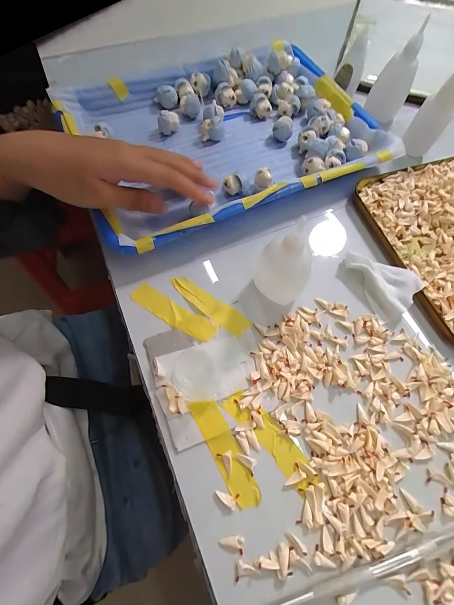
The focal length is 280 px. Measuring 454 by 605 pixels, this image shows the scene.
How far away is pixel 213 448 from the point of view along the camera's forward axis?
21.2cm

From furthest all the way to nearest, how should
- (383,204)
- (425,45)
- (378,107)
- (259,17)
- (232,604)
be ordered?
(259,17) → (425,45) → (378,107) → (383,204) → (232,604)

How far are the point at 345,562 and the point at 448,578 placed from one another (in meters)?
0.066

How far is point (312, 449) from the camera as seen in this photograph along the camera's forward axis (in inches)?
8.33

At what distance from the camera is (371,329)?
0.820ft

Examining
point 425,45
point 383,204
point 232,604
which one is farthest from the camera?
point 425,45

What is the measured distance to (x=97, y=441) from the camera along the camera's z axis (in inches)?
12.97

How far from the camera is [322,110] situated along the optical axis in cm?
34.5

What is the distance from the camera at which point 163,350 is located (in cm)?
23.7

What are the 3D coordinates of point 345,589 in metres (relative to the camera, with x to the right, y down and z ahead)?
(0.075, 0.180, 0.177)

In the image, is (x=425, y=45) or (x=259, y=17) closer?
(x=425, y=45)

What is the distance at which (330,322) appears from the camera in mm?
256

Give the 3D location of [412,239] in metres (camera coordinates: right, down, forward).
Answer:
(0.192, -0.065, 0.293)

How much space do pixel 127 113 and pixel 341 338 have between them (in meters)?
0.372

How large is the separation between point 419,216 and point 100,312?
0.455 meters

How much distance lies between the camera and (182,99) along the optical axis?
0.364 metres

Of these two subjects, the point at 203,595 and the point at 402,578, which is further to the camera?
the point at 203,595

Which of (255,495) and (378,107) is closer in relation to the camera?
(255,495)

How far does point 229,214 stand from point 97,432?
28.9 centimetres

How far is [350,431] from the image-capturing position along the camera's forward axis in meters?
0.214

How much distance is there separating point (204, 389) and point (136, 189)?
7.26 inches

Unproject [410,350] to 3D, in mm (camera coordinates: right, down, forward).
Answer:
(158, 42, 243)

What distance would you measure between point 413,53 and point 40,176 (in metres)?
0.404
